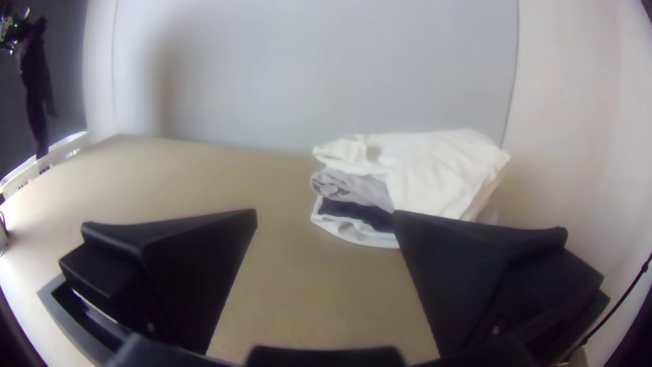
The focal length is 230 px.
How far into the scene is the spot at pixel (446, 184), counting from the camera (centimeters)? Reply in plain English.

The camera sees the spot at pixel (446, 184) at a depth of 26.5 centimetres.

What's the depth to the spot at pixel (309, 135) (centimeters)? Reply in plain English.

The spot at pixel (309, 135) lies at roughly 76.7 centimetres from the camera.

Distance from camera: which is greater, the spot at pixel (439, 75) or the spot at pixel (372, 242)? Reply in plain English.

Seen from the camera, of the spot at pixel (439, 75) and the spot at pixel (372, 242) the further one is the spot at pixel (439, 75).

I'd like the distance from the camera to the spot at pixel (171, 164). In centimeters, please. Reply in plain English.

The range from the camera to the spot at pixel (171, 164) is 49.5 centimetres.

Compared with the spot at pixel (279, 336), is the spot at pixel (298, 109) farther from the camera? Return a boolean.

true

